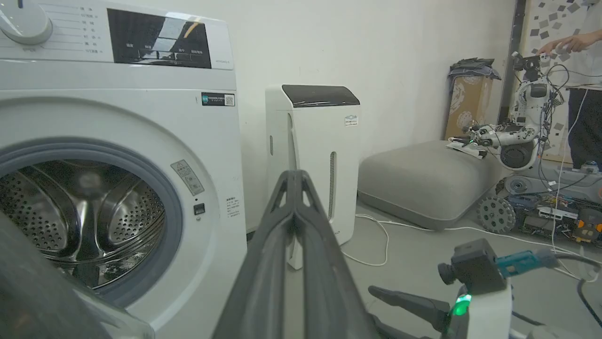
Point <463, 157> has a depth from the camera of 137.5 centimeters.
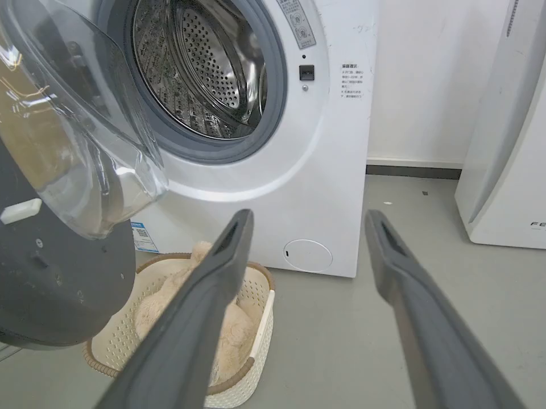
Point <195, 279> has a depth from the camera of 8.4 centimeters.
